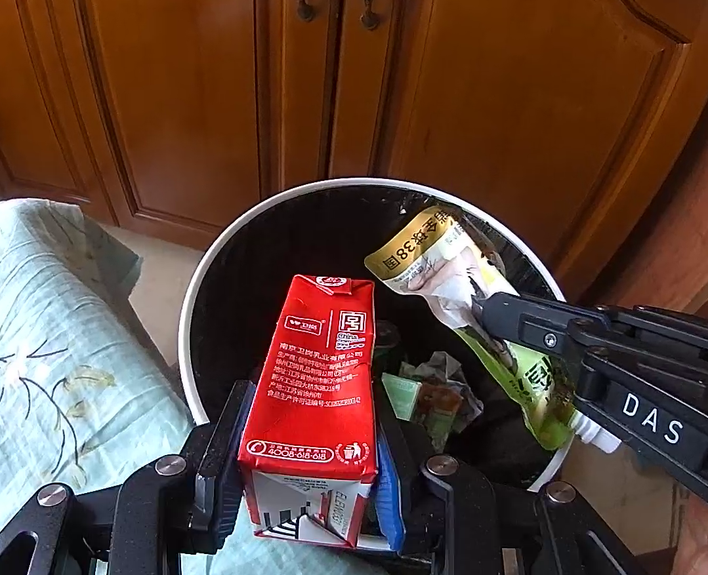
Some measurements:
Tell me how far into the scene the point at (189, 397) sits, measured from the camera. ~141 mm
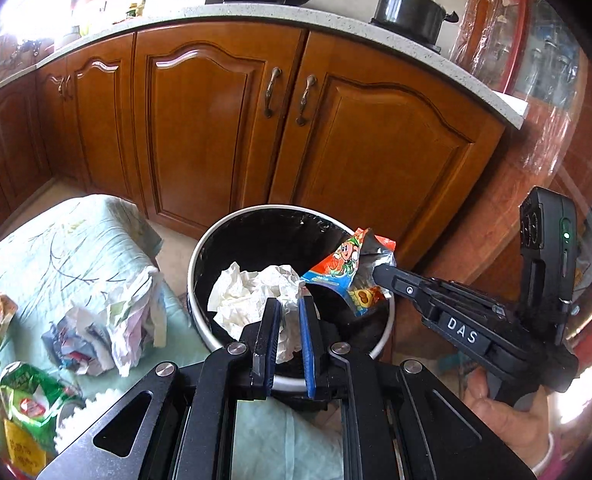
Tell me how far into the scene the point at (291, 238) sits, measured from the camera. ~296 mm
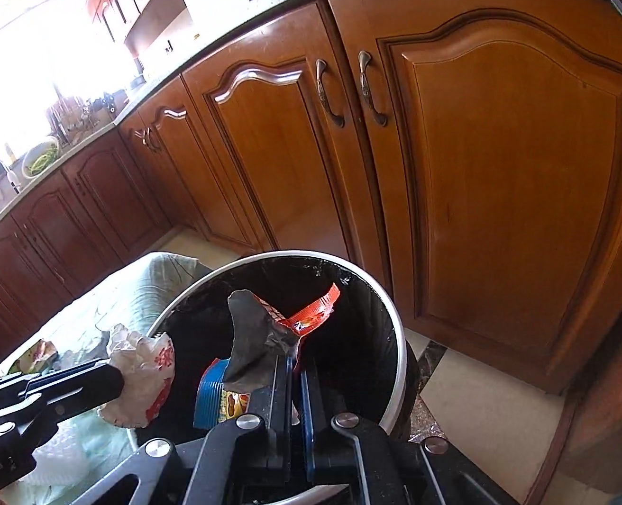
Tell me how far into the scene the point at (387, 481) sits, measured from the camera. ~50 mm
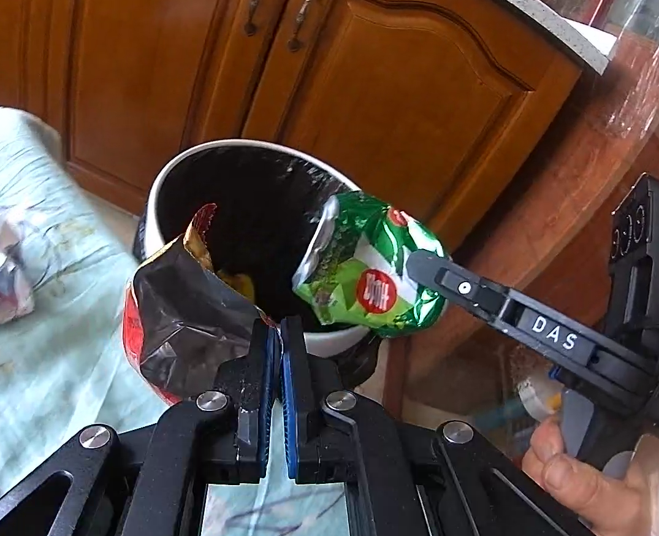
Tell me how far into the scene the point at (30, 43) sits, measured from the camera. ~475 mm
